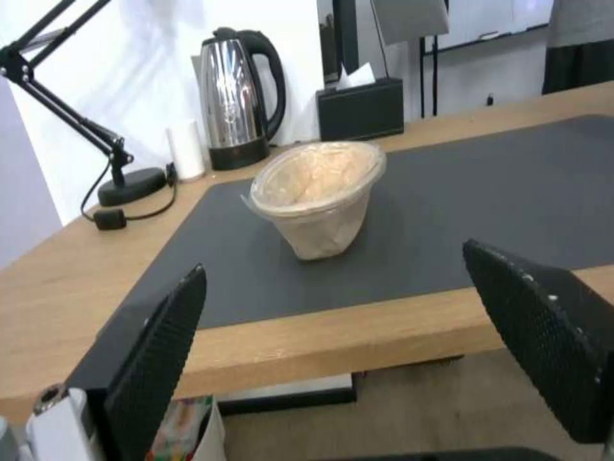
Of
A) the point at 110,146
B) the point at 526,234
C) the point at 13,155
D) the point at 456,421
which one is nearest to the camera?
the point at 526,234

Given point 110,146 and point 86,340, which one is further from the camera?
point 110,146

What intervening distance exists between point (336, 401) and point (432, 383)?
37.7 centimetres

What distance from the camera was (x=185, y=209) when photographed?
1.930ft

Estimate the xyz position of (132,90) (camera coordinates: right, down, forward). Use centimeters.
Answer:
(-47.4, -29.5, 83.6)

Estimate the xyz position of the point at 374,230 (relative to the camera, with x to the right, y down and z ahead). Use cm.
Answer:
(8.4, -0.3, 38.1)

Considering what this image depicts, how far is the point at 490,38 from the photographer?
96.32 inches

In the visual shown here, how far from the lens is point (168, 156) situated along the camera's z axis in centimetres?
88.7

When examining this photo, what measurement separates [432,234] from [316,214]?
0.151 m

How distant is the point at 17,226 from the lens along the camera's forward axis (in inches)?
33.58

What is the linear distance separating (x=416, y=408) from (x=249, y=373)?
1076mm

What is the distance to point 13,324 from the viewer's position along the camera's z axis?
37.2 cm

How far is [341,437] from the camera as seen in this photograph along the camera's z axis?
1102 millimetres

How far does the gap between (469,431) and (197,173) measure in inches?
41.98

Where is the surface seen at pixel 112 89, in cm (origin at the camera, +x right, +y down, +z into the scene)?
(-53.0, -29.7, 83.7)

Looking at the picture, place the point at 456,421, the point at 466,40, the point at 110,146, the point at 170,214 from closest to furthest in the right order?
the point at 170,214 < the point at 110,146 < the point at 456,421 < the point at 466,40

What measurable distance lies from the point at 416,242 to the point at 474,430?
97.0 cm

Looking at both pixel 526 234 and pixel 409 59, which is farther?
pixel 409 59

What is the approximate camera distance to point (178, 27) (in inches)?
30.98

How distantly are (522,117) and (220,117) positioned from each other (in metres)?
0.673

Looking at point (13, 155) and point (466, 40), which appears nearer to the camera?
point (13, 155)

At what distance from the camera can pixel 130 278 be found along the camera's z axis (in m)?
0.413

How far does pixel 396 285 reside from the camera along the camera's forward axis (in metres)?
0.289
